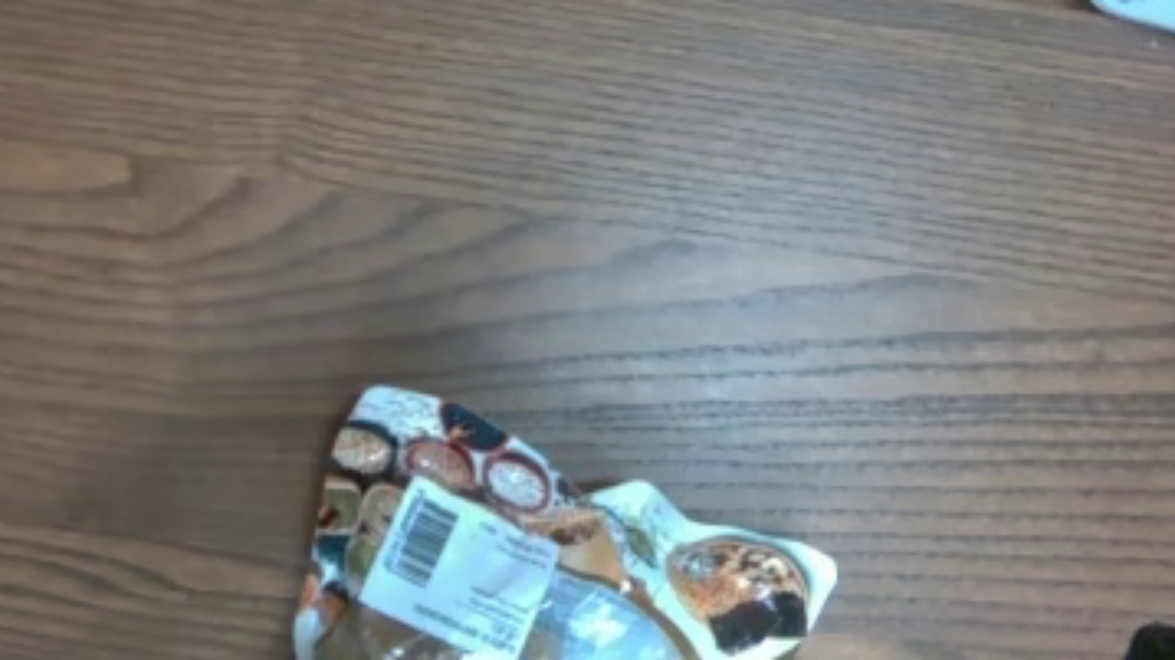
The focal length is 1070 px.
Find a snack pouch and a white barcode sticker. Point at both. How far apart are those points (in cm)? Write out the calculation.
Snack pouch: at (553, 632), depth ≈ 30.3 cm
White barcode sticker: at (457, 579), depth ≈ 30.5 cm
Difference in the image plane ≈ 3.1 cm
Depth difference = 30.5 − 30.3 = 0.2 cm
Straight-line distance = √(difference in the image plane² + depth difference²) = √(3.1² + 0.2²) = 3.1 cm
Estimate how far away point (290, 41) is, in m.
0.35
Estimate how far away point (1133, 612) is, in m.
0.34
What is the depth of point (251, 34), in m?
0.35
